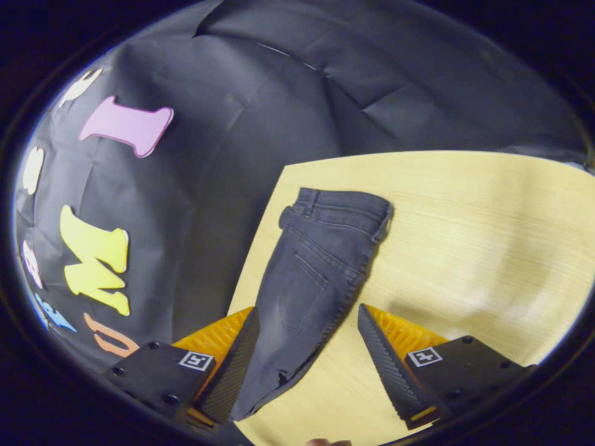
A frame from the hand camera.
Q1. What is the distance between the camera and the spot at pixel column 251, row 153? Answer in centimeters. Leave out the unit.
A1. 51.2

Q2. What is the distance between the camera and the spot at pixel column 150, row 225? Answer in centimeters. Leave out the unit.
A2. 41.6

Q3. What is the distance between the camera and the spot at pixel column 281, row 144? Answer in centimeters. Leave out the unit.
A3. 53.8

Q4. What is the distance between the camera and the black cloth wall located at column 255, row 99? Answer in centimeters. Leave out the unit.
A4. 46.3

